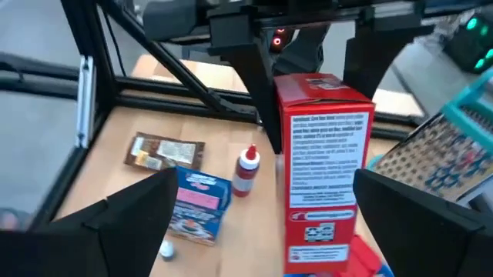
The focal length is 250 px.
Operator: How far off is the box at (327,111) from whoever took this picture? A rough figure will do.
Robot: 0.12 m
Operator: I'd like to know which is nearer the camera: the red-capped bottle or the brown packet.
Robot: the red-capped bottle
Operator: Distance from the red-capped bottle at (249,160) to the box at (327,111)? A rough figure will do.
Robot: 0.24 m
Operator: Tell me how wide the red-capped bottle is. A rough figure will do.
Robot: 0.03 m
